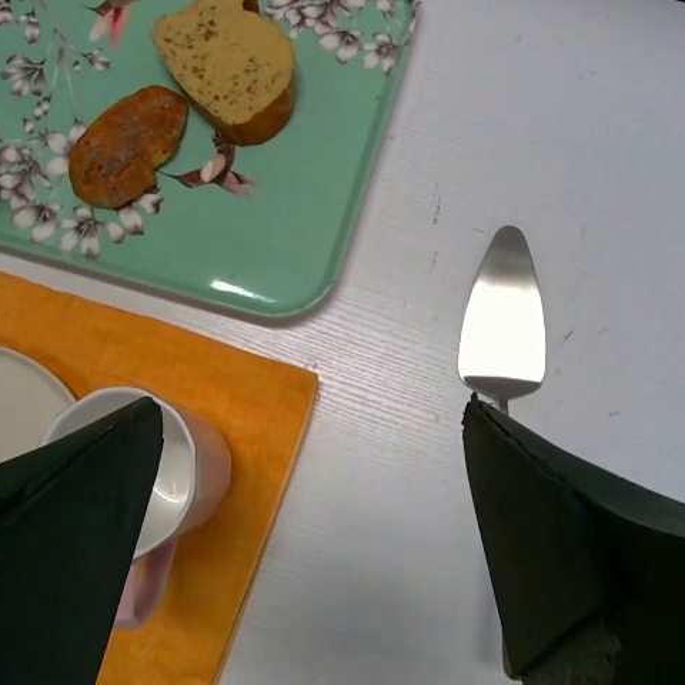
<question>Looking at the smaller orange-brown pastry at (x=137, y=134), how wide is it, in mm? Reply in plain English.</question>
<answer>The smaller orange-brown pastry at (x=137, y=134) has a width of 58 millimetres.</answer>
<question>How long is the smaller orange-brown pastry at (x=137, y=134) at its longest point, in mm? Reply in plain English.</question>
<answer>Along its longest axis, the smaller orange-brown pastry at (x=137, y=134) measures 104 millimetres.</answer>
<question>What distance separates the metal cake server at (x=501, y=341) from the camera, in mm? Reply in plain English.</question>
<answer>From where the picture was taken, the metal cake server at (x=501, y=341) is about 387 millimetres away.</answer>
